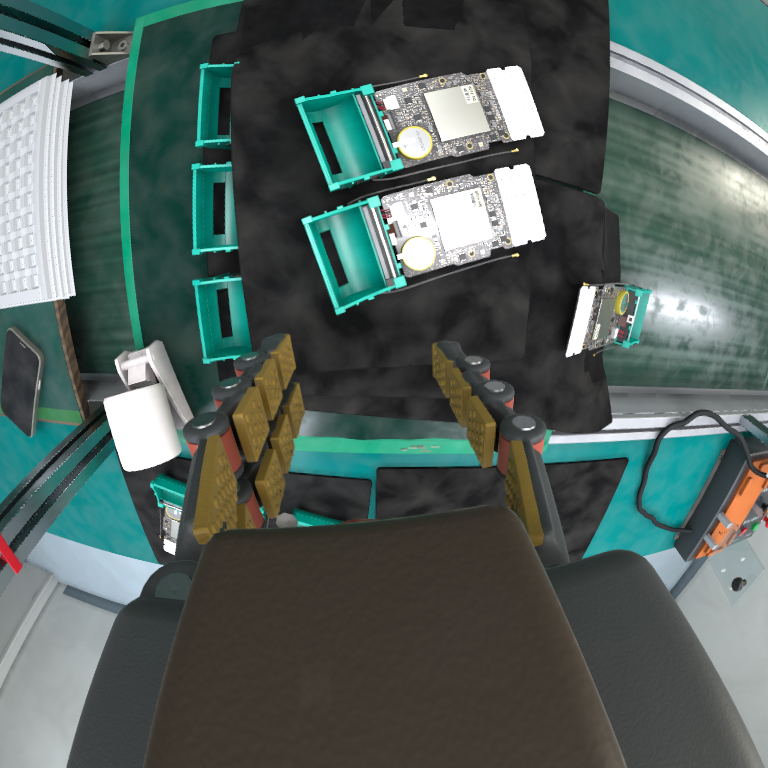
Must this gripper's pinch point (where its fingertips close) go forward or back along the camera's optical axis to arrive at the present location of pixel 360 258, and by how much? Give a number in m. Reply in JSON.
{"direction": "forward", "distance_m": 0.090}

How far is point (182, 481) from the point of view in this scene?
39.7 cm

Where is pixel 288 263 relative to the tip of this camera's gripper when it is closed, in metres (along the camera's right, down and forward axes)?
(-0.061, -0.087, 0.088)

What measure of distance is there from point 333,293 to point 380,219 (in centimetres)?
6.2

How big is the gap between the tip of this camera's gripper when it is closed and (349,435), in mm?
196

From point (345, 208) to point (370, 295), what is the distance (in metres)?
0.062

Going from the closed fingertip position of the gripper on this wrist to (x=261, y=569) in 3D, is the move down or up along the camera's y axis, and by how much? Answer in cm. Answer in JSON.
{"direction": "down", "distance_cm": 1.6}

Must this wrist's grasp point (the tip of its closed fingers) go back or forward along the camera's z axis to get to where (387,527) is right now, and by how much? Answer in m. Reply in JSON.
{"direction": "back", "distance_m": 0.137}

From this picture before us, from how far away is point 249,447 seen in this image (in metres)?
0.110

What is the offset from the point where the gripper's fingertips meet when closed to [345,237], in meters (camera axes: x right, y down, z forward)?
(-0.019, -0.105, 0.084)

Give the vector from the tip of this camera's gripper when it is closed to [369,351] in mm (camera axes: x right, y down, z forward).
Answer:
(-3, -26, 130)

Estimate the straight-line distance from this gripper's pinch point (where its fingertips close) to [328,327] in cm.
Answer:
12.9

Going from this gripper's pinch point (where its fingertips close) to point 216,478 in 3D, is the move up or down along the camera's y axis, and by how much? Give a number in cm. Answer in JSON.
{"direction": "down", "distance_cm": 2.3}

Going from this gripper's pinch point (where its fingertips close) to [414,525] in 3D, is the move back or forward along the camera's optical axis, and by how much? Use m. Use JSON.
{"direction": "back", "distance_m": 0.137}

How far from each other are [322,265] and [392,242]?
5.3cm

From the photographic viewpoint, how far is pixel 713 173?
29.4 cm

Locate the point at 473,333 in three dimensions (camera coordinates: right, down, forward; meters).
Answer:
(0.074, -0.042, 0.300)

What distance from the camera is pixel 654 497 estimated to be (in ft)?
1.461

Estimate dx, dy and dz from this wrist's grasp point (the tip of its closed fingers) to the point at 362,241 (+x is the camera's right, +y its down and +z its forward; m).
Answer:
(-0.007, -0.100, 0.082)

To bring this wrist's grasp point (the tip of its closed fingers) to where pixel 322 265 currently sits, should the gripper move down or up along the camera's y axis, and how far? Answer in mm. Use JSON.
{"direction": "up", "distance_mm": 76}
